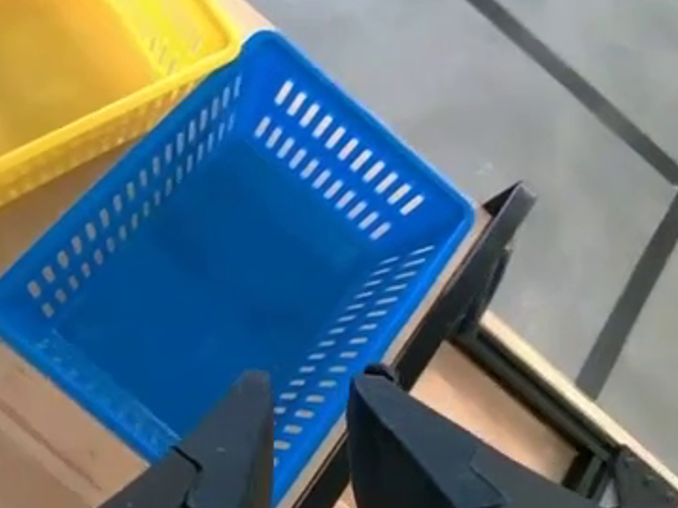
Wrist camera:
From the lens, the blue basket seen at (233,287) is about 27.0 centimeters away.
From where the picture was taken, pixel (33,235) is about 24.3 centimeters away.
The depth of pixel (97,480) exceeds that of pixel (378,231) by 6.7 centimeters.
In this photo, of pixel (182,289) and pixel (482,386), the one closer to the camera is pixel (182,289).
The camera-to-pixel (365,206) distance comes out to 28.2 centimeters.
